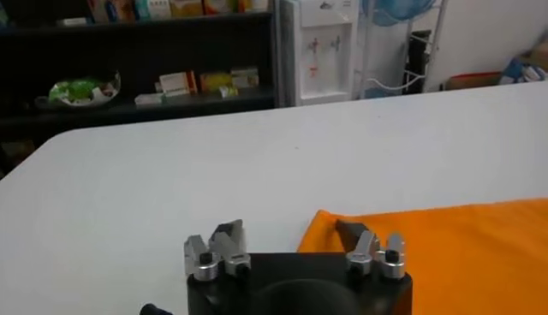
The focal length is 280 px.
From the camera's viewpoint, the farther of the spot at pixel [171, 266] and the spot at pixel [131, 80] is the spot at pixel [131, 80].
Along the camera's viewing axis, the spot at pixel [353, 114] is 15.8in out.
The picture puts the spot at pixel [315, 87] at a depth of 54.8in.
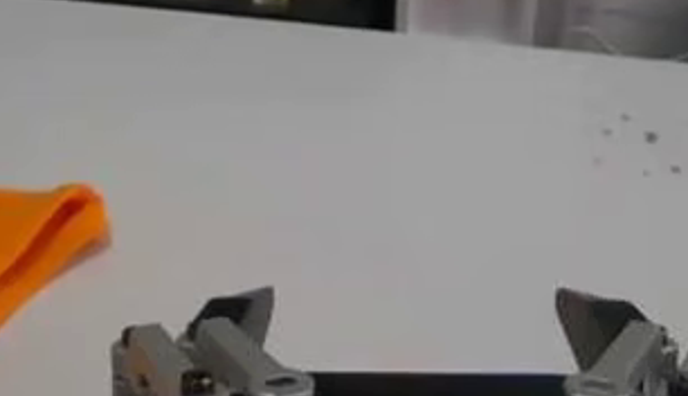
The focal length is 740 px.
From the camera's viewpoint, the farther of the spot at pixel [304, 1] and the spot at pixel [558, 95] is the spot at pixel [304, 1].
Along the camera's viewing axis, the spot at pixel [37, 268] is 14.3in out.
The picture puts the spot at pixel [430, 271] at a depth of 14.6in.
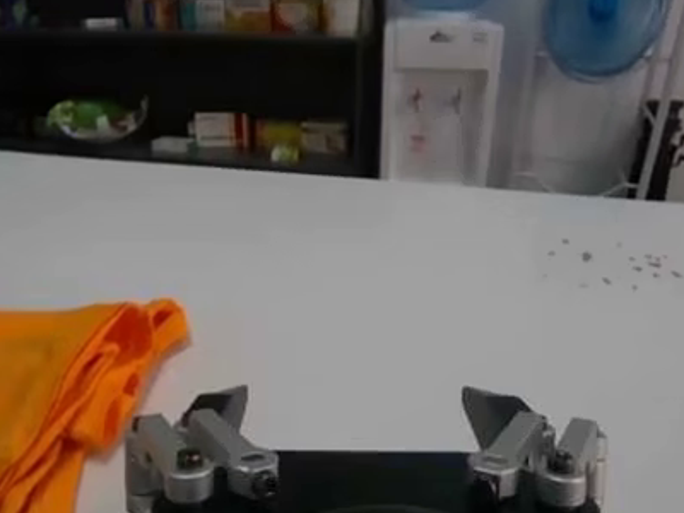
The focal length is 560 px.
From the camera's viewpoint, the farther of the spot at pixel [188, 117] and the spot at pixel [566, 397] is the spot at pixel [188, 117].
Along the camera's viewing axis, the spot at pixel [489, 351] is 14.8in out.
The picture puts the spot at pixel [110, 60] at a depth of 77.8in.
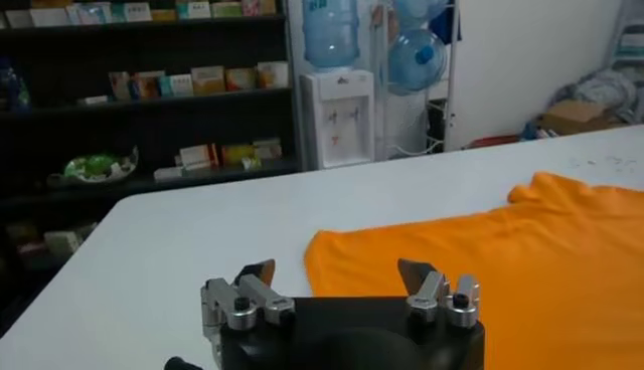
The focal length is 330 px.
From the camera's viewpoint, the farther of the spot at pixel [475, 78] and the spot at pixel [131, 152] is the spot at pixel [475, 78].
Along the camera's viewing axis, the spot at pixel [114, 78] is 61.5in out.
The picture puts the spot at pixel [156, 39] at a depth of 62.0in.
